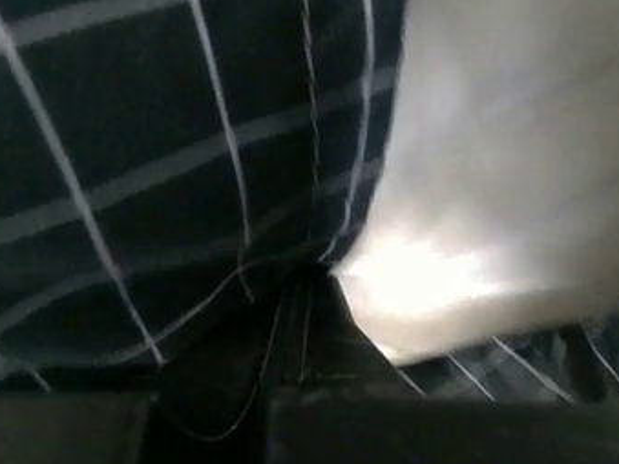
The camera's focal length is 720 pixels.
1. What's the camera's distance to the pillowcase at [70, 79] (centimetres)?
About 8.8 cm.
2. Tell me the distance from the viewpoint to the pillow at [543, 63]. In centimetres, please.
Its depth is about 12.0 cm.
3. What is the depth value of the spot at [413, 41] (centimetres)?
Roughly 11.8 cm from the viewpoint.
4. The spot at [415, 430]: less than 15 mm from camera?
no
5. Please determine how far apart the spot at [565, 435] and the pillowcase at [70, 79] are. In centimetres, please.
Estimated: 7.4 cm.
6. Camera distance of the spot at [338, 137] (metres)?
Roughly 0.120 m from the viewpoint.
